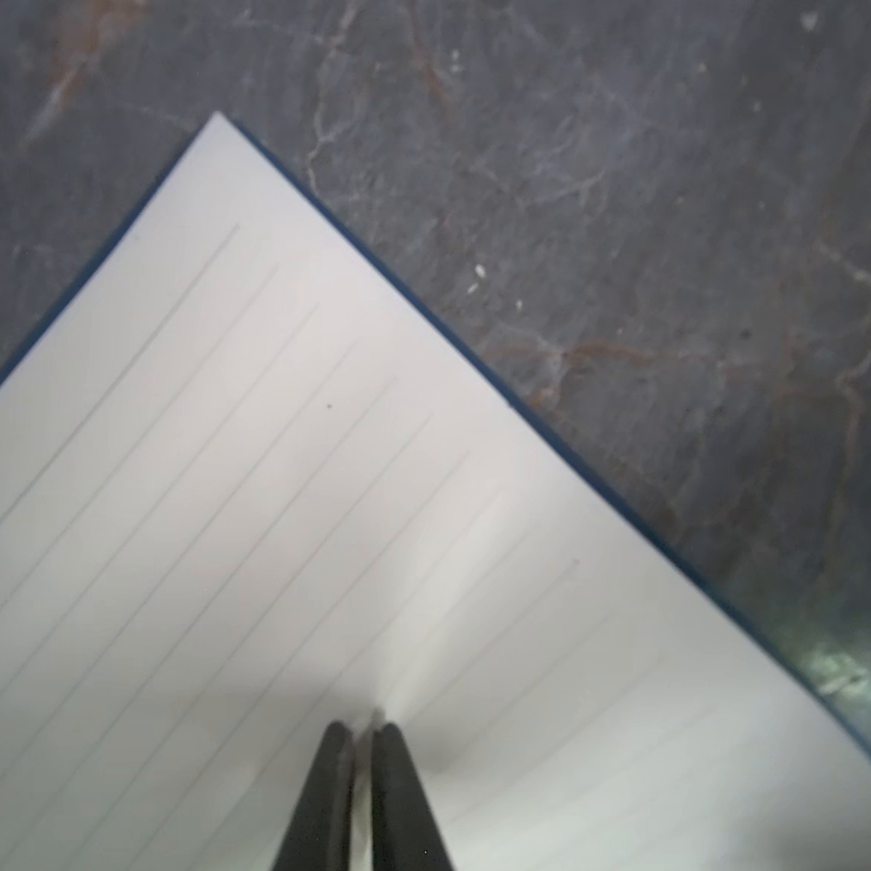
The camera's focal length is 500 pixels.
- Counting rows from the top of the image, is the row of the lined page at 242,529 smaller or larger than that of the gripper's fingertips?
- smaller
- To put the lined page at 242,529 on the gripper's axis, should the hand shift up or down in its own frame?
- up
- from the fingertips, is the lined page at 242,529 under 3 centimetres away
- no
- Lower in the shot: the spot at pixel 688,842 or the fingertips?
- the spot at pixel 688,842
